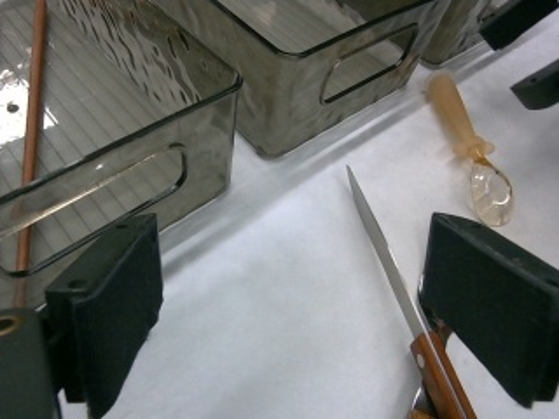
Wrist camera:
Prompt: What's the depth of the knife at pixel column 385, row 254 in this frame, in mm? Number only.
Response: 205

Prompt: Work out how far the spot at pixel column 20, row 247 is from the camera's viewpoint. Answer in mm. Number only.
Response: 176

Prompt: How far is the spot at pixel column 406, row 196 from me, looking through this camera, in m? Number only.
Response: 0.240

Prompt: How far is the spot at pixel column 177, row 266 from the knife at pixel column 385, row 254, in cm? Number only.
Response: 11.0

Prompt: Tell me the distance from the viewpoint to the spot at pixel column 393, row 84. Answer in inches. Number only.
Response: 11.1

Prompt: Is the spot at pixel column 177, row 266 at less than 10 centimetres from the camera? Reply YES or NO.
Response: NO.

